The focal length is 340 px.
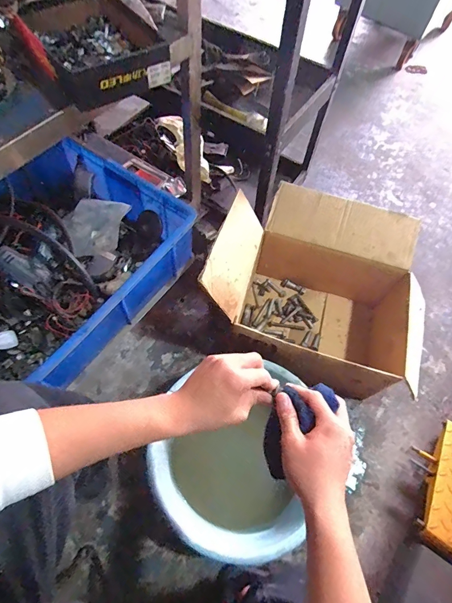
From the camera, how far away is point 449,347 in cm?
104.4

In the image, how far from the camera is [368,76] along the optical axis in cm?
180.7

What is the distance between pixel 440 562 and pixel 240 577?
1.358 feet

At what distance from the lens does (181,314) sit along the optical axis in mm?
1030

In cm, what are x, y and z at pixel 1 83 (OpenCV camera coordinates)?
(-31.3, -30.4, 47.4)

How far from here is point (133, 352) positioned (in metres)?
0.964

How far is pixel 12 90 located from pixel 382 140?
1507mm

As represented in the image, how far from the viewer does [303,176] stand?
119.7 centimetres

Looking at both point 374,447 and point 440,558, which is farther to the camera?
point 374,447

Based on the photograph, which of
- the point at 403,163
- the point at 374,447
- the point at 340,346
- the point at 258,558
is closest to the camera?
the point at 258,558

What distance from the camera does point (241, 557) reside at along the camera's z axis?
605 mm

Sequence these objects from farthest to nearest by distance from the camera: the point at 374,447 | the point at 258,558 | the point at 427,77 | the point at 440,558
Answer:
the point at 427,77 > the point at 374,447 > the point at 440,558 > the point at 258,558

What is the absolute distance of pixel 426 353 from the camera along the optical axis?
3.383 feet

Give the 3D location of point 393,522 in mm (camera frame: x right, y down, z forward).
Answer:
(396, 526, 801)

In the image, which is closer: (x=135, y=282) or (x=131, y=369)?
(x=135, y=282)

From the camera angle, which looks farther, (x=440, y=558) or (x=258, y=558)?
(x=440, y=558)

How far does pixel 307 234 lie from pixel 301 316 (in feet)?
0.807

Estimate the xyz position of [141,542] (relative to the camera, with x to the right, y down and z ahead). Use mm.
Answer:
(-194, 553, 765)

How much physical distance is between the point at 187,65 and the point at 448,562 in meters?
1.131

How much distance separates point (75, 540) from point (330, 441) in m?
0.698

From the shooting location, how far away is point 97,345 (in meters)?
0.706

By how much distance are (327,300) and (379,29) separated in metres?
1.655

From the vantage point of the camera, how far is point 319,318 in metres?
1.040
